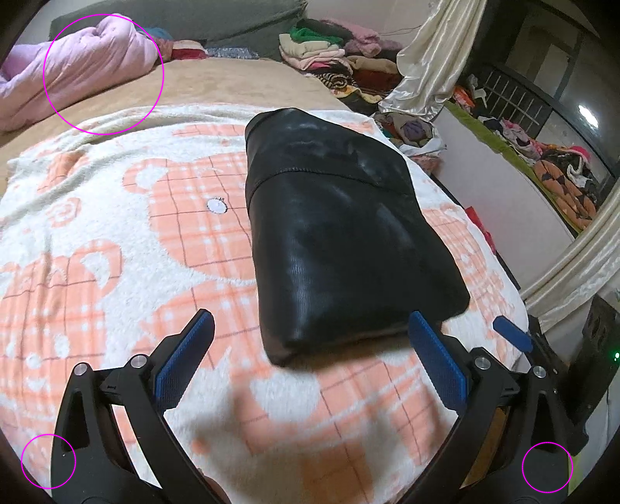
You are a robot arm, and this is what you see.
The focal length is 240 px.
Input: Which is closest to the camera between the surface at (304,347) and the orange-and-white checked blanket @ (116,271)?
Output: the surface at (304,347)
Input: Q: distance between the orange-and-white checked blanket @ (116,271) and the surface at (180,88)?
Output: 72.0 cm
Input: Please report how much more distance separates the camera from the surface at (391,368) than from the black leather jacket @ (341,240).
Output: 3.3 cm
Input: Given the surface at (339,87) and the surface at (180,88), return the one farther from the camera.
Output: the surface at (339,87)
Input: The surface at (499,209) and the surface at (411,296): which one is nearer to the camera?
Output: the surface at (411,296)
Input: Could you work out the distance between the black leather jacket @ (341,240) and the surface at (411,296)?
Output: 7.5 cm
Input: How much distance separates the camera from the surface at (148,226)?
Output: 23.6 cm
